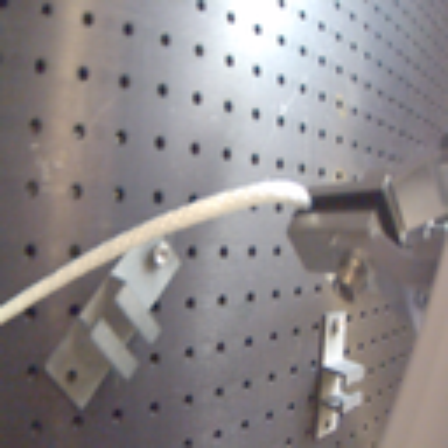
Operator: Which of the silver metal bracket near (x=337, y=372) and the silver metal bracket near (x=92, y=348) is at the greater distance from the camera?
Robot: The more distant is the silver metal bracket near (x=337, y=372).
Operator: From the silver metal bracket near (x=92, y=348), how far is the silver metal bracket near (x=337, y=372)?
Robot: It comes to 206 mm.
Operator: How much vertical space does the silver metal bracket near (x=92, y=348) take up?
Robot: It's 29 mm tall.
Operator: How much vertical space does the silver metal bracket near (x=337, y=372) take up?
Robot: Its top is 28 mm up.
